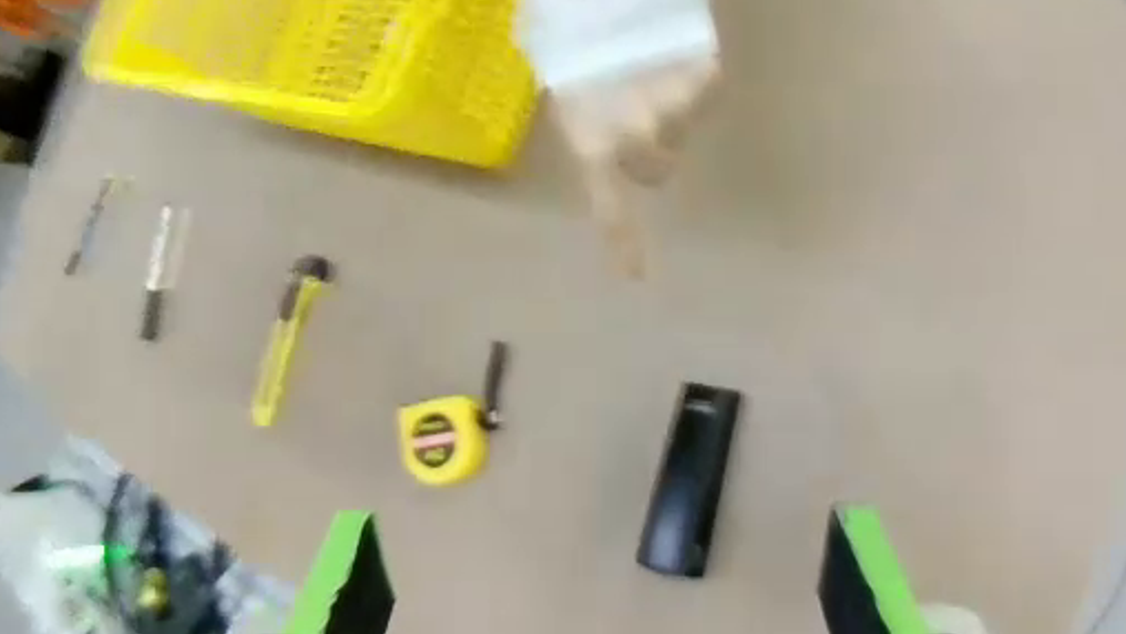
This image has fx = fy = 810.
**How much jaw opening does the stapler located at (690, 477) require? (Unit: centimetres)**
4 cm

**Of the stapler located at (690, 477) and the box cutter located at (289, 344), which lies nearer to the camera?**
the stapler

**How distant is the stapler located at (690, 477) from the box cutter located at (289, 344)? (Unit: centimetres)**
36 cm

